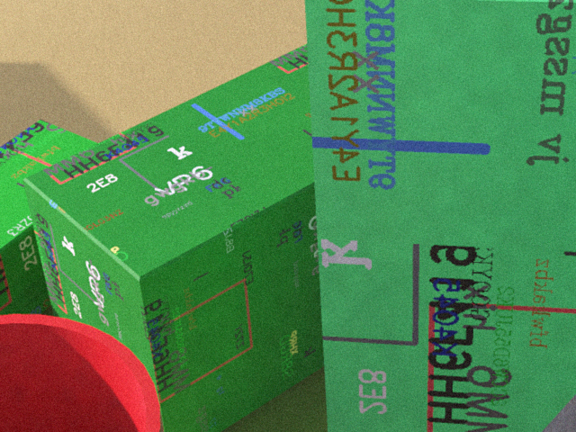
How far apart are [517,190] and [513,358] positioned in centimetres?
4.3

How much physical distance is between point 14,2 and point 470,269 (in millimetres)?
444

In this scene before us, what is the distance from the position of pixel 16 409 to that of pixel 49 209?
0.287 ft

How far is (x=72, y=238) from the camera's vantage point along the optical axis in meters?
0.39

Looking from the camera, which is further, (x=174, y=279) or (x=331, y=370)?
(x=174, y=279)

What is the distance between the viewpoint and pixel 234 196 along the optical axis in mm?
386

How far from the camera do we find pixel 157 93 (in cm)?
57.4

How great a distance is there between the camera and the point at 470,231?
0.806 feet

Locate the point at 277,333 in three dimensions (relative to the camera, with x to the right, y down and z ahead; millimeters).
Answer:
(-3, 37, 411)

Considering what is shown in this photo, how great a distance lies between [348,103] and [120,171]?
179 millimetres

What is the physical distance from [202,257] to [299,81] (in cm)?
8.8

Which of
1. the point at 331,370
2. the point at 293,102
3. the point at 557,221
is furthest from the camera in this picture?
the point at 293,102

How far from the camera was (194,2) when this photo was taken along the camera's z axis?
63.5cm

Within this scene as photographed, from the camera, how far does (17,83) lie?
0.59m

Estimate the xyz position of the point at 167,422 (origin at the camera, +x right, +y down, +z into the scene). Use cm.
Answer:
(-3.6, 6.3, 39.7)

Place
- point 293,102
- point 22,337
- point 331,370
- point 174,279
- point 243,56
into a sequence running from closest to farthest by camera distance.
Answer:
point 331,370
point 22,337
point 174,279
point 293,102
point 243,56

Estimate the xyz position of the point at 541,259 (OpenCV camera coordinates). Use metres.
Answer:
(0.048, 0.008, 0.247)

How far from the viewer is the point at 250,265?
387 millimetres

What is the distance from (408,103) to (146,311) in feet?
0.52

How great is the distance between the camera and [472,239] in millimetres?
247

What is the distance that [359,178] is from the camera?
242mm

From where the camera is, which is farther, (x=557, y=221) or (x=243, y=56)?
(x=243, y=56)

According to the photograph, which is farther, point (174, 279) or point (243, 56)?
point (243, 56)
